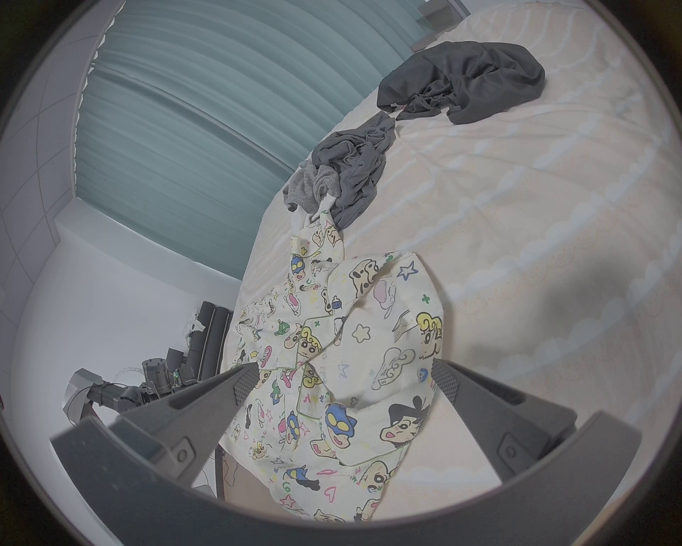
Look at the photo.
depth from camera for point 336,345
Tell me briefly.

Roughly 23.5 centimeters.

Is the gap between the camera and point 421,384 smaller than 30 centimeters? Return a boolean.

True

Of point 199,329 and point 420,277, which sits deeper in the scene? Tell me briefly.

Point 199,329 is more distant.

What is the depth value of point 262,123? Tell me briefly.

102.4 centimeters, roughly.

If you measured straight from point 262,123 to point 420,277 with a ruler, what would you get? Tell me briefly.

Around 151.4 centimeters, point to point.

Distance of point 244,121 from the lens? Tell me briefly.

About 98.4 centimeters from the camera.

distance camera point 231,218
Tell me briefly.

It's roughly 162.3 centimeters from the lens.

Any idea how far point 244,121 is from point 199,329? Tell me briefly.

They're about 203.1 centimeters apart.

